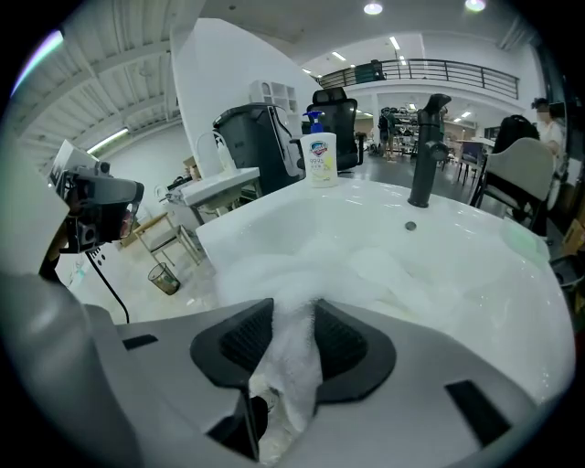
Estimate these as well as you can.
**Question:** How far is pixel (253,202) from me, looking through this camera?
**Answer:** I'd say 0.359 meters.

**Question:** How far does pixel (385,146) lie from the point of view of this shot?
**Answer:** Pixel (385,146) sits about 3.571 meters away.

**Question:** Pixel (193,249): how much farther than pixel (213,281)?
**Answer:** Around 0.370 meters deeper.

**Question:** Depth to pixel (291,201), please.
**Answer:** The camera is 0.332 meters from pixel (291,201).

**Question:** whether pixel (317,194) is farther from the viewer than pixel (403,143)
(yes/no)
**Answer:** no

**Question:** Please determine how far apart pixel (317,194) and pixel (403,143) are.
**Answer:** About 5.422 meters apart.

